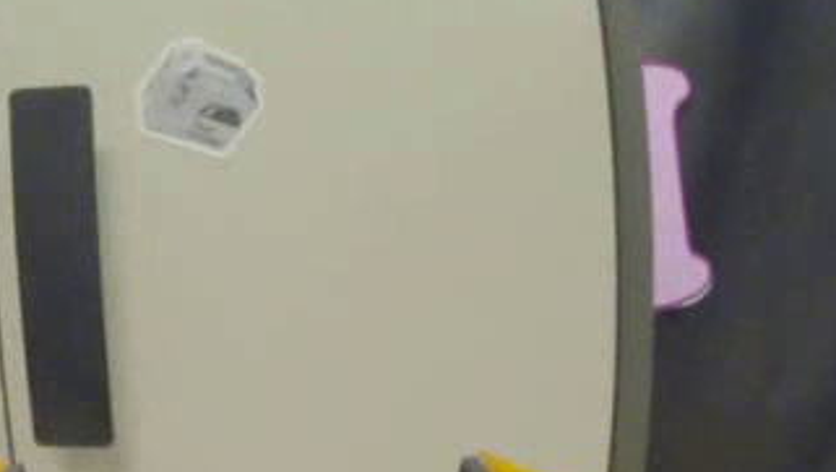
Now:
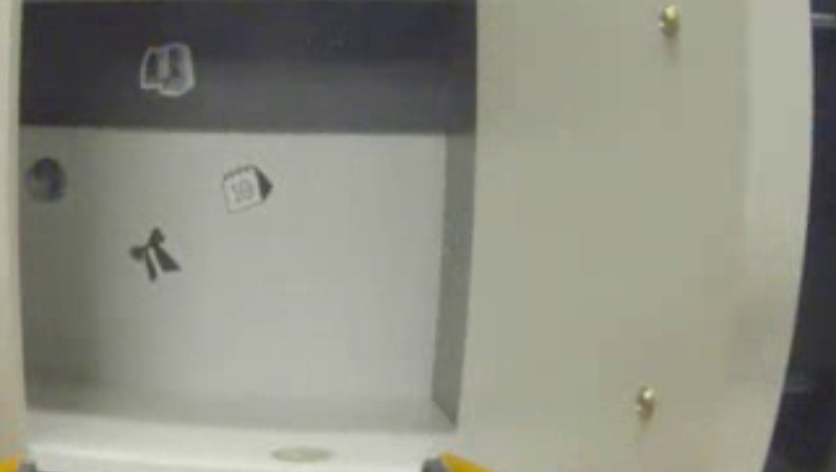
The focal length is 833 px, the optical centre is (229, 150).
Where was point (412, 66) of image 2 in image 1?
hidden
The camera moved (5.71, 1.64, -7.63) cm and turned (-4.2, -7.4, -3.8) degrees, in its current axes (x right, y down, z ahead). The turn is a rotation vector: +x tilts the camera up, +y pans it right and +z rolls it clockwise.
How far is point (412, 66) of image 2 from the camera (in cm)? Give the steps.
Same point in image 1: hidden, so can't triangulate
Estimated depth ≈ 66.3 cm
